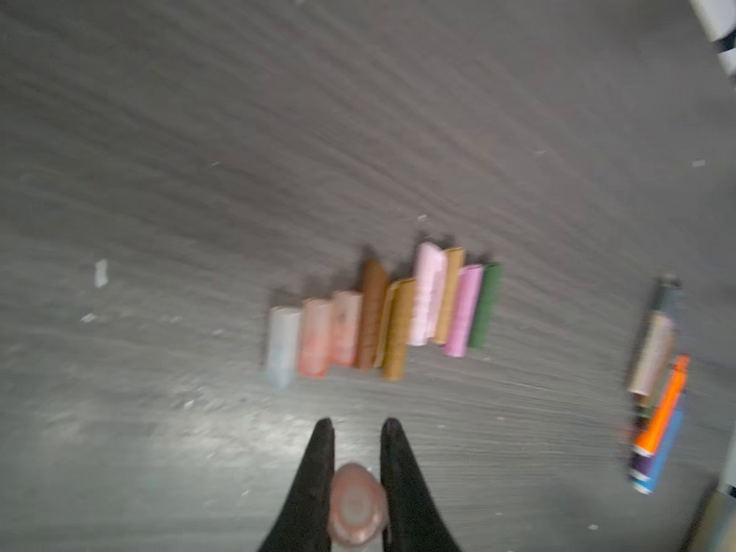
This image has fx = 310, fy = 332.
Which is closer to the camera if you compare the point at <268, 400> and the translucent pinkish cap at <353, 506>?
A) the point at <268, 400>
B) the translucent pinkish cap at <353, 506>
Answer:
B
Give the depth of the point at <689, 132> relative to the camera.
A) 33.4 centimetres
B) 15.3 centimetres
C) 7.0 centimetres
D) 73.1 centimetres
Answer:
A
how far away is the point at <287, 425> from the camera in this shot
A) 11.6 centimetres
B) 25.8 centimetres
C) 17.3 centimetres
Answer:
C
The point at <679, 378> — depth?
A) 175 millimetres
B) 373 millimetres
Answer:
B
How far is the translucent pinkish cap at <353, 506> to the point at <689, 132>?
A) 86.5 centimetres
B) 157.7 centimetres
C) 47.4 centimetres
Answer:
C
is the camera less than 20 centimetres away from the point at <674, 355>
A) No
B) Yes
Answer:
A
